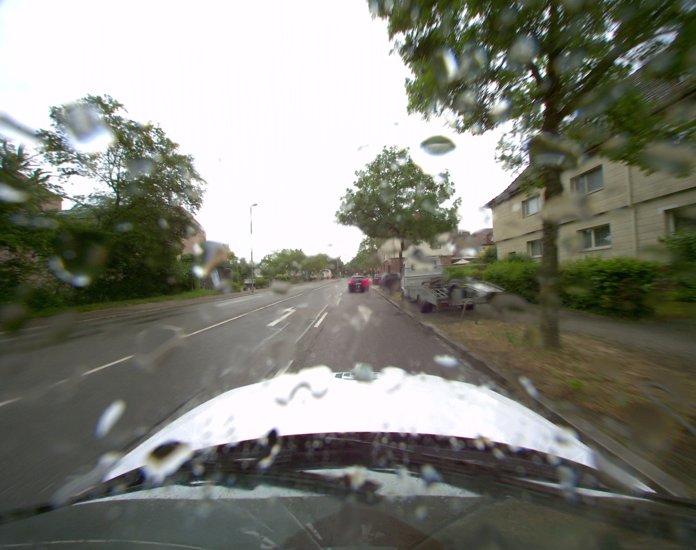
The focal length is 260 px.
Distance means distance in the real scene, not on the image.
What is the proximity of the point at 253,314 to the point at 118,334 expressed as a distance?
4.01 metres

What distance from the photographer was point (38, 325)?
1145 cm

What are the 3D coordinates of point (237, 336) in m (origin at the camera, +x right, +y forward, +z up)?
(-2.97, 6.71, -1.60)

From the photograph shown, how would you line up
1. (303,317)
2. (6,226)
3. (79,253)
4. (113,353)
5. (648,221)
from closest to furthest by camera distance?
1. (113,353)
2. (303,317)
3. (648,221)
4. (6,226)
5. (79,253)

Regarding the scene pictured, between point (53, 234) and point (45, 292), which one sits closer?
point (53, 234)

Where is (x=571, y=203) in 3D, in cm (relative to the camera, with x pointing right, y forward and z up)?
(1111, 1327, 352)

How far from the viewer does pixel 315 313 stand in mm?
10235

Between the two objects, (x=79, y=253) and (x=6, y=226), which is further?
(x=79, y=253)

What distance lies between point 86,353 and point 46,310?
15894 mm

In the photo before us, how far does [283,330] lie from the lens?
7.27 metres

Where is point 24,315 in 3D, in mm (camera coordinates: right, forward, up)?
(-16365, 12972, -2058)

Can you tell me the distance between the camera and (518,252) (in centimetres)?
1773

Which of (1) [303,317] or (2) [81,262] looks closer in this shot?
(1) [303,317]

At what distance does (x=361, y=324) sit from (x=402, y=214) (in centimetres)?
825

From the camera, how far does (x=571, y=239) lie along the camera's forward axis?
530 inches

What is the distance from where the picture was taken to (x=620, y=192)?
10.8 metres

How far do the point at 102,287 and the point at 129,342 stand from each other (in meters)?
17.5

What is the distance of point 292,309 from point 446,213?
11425 millimetres

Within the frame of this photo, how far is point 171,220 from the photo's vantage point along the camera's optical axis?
1860 centimetres

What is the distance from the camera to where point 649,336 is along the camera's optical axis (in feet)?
15.3

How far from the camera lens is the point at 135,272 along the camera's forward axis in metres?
20.1

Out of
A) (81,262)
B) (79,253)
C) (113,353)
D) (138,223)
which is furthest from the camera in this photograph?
(138,223)

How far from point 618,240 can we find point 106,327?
20.6m
